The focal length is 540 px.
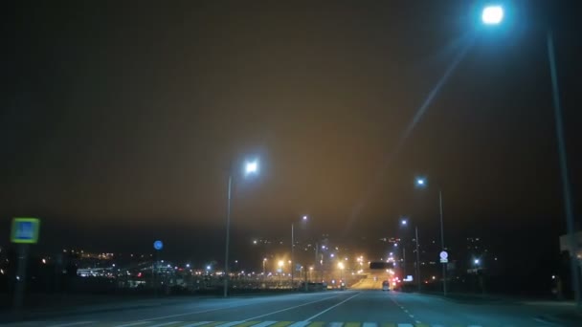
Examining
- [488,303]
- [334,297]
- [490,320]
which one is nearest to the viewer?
[490,320]

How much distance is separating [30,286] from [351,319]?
34.9m

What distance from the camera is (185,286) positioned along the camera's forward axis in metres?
67.4

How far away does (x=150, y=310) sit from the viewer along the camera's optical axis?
29266mm

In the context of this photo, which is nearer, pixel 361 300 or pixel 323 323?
pixel 323 323

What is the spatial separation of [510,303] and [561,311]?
41.8 ft

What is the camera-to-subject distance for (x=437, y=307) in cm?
3488

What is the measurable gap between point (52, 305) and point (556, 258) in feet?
233

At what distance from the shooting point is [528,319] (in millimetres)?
23562

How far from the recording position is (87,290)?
4644cm

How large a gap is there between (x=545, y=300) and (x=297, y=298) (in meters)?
21.2

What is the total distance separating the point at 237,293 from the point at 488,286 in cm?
3326

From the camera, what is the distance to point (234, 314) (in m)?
26.1

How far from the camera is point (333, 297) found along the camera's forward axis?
5144 cm

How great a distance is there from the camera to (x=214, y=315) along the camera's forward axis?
25359 mm

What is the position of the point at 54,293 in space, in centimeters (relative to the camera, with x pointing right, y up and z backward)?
(-1782, -976, -4050)

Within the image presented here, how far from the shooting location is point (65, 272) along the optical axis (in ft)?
206

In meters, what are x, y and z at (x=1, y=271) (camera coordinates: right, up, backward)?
(-34.65, -12.89, -64.44)

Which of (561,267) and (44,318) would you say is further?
(561,267)

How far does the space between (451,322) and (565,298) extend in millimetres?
32801

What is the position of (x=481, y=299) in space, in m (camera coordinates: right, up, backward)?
(15.76, -11.31, -44.66)

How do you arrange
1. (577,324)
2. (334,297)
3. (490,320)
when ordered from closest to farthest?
(577,324) < (490,320) < (334,297)

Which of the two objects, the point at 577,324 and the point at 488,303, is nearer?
the point at 577,324
